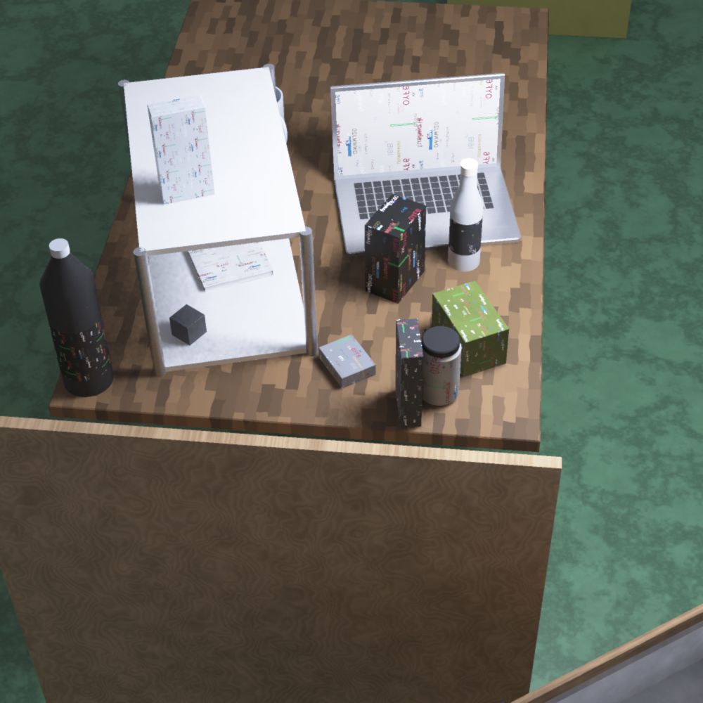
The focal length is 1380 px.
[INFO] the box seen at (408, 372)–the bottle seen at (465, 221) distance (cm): 40
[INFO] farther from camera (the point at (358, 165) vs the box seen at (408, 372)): point at (358, 165)
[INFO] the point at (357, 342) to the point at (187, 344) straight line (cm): 30
